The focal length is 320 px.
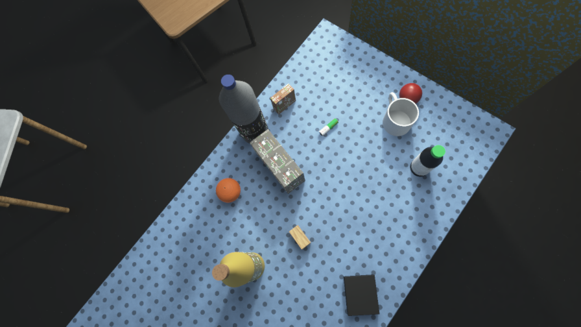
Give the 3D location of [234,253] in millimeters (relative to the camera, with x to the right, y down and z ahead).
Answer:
(-128, 204, 738)

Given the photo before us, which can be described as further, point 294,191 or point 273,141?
point 294,191

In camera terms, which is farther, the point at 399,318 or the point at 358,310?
the point at 399,318

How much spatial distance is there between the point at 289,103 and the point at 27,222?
70.23 inches

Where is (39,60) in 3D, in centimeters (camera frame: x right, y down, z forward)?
(-165.8, -67.8, 214.0)

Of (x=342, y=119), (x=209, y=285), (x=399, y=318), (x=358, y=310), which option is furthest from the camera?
(x=399, y=318)

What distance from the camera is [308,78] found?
105.4 centimetres

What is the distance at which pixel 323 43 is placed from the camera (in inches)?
42.70

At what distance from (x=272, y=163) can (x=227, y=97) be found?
0.22 metres

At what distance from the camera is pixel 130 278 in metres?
0.93

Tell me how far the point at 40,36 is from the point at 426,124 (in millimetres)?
2537

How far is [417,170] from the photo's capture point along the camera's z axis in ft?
2.97

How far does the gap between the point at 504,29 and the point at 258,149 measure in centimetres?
80.0

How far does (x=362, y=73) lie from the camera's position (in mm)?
1042

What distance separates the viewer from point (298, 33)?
2019 millimetres

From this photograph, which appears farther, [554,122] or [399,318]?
[554,122]

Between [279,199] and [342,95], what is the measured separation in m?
0.39

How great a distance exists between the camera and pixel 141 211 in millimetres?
1802

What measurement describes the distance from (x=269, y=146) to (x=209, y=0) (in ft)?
3.49

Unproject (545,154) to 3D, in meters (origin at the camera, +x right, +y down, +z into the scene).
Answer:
(1.326, -0.046, 1.690)

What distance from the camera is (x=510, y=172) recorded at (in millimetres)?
1681

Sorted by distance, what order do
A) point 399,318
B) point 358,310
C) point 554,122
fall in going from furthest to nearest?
point 554,122
point 399,318
point 358,310

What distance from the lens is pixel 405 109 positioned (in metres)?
0.97
